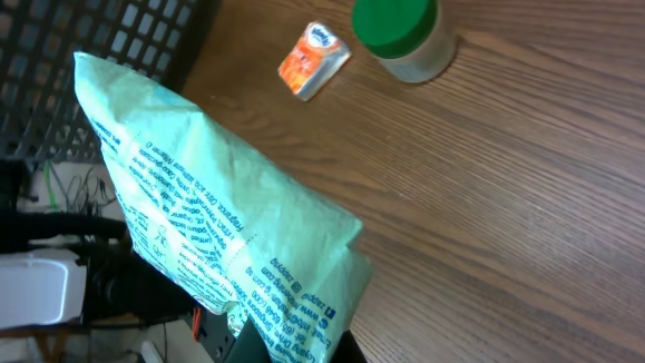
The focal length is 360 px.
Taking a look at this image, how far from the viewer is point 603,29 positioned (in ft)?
0.916

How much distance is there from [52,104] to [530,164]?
525 millimetres

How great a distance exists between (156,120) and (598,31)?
329 mm

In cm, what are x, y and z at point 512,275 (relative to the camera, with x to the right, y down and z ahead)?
(14.7, 7.3, 28.3)

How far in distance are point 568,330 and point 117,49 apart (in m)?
0.561

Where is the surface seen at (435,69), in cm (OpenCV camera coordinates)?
(10.0, -10.0, 32.9)

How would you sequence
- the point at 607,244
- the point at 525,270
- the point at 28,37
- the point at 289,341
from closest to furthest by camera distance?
the point at 289,341 < the point at 607,244 < the point at 525,270 < the point at 28,37

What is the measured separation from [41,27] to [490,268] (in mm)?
513

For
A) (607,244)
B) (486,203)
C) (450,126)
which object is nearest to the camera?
(607,244)

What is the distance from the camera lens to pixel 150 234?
3.77 inches

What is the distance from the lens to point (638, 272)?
0.802 ft

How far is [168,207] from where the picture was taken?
3.38 inches

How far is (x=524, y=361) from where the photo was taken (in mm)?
269

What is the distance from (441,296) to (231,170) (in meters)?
0.275

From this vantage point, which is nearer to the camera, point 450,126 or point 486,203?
point 486,203

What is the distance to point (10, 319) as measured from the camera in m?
0.285

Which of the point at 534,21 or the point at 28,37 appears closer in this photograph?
the point at 534,21

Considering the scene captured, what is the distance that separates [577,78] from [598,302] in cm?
16.4

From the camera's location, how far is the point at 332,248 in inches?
3.11

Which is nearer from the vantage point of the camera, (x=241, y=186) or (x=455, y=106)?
(x=241, y=186)

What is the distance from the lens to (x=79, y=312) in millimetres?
322

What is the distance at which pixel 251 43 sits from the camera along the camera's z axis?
1.640 feet

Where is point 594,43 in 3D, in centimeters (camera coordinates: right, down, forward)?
(20.4, -10.4, 28.0)
